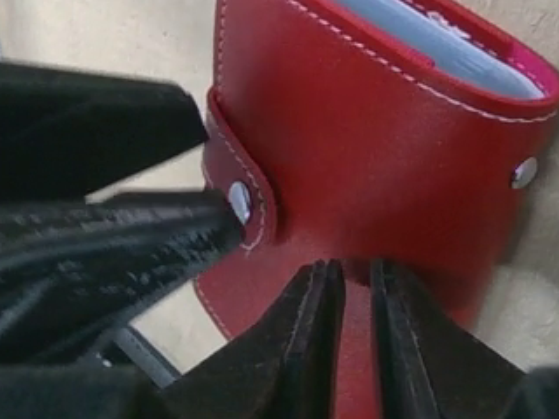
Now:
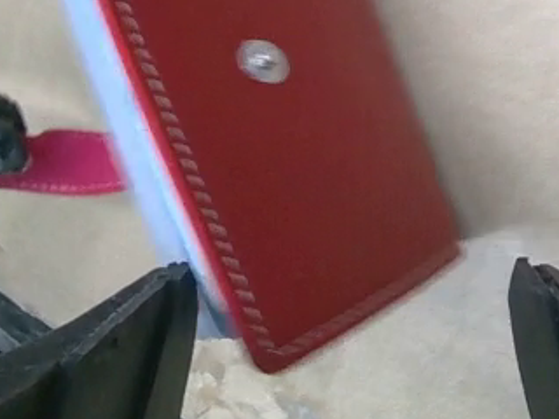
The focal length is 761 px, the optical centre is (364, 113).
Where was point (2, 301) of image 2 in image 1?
hidden
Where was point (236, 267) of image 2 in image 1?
moved
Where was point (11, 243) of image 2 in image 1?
hidden
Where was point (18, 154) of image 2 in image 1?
moved
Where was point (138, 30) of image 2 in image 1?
moved
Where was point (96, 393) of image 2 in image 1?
on the gripper
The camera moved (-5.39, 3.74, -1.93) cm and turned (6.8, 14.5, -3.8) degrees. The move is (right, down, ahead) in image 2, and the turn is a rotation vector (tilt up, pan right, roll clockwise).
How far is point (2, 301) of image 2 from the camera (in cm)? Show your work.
In image 1: hidden, so can't triangulate
Depth ≈ 30.4 cm
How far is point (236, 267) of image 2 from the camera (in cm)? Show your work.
In image 1: it moved, so can't triangulate
Depth ≈ 13.5 cm
